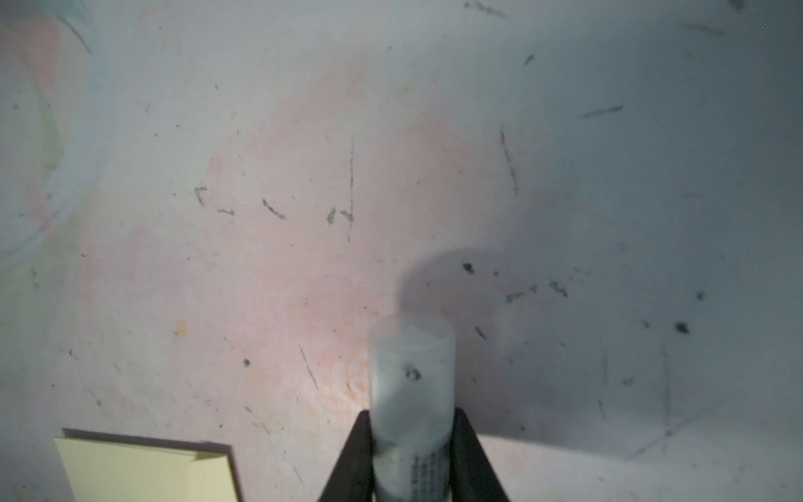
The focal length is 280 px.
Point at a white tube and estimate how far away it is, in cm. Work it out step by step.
Location: (425, 388)
Endpoints: (370, 407), (453, 407)
Size in the image = 453 − 370 = 83 px
Physical size ≈ 2.3 cm
Distance = focal length × physical size ÷ size in the image = 280 × 2.3 ÷ 83 = 7.8 cm
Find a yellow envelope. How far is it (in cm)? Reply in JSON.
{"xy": [113, 471], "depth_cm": 14.5}
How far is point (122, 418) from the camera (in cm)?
13.8
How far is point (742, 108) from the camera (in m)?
0.067
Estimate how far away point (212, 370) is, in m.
0.119
